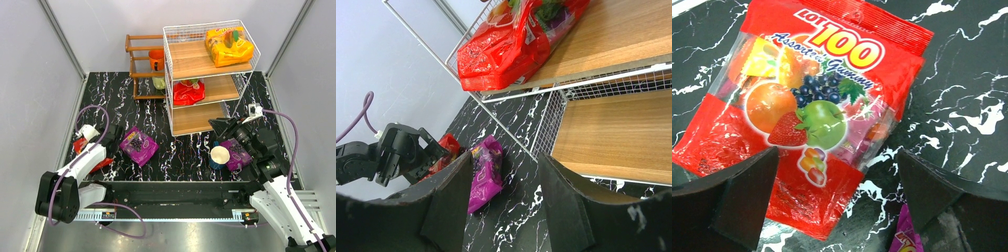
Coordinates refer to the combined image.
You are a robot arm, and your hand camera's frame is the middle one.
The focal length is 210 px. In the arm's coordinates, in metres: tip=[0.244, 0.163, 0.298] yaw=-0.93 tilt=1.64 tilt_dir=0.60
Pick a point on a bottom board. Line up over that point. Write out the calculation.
Bottom board: at (609, 131)
Where the gripper would land: (609, 246)
Gap right in the picture ≈ 0.070 m
Gap up in the picture ≈ 0.195 m
Picture right, in the arm's axes = (cos(yaw), sin(yaw)) = (cos(-0.93), sin(-0.93)) = (0.598, -0.802)
Picture up, in the arm's axes = (-sin(yaw), cos(yaw)) = (0.802, 0.598)
Move = gap right * picture right + gap up * picture up = 0.070 * (0.598, -0.802) + 0.195 * (0.802, 0.598) = (0.198, 0.060) m
Target = tip + move = (0.244, 0.163) + (0.198, 0.060) = (0.442, 0.223) m
Distance to move = sqrt(0.198^2 + 0.060^2) = 0.207 m
Lined up before moving (within 0.02 m)? 0.207 >= 0.02, so no
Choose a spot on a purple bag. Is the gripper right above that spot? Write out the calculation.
Purple bag: at (485, 173)
Where the gripper would land: (609, 246)
Gap right in the picture ≈ -0.205 m
Gap up in the picture ≈ 0.172 m
Picture right, in the arm's axes = (cos(yaw), sin(yaw)) = (cos(-0.93), sin(-0.93)) = (0.598, -0.802)
Picture up, in the arm's axes = (-sin(yaw), cos(yaw)) = (0.802, 0.598)
Move = gap right * picture right + gap up * picture up = -0.205 * (0.598, -0.802) + 0.172 * (0.802, 0.598) = (0.015, 0.267) m
Target = tip + move = (0.244, 0.163) + (0.015, 0.267) = (0.259, 0.430) m
Distance to move = sqrt(0.015^2 + 0.267^2) = 0.267 m
Lined up (within 0.02 m)? 0.267 >= 0.02, so no
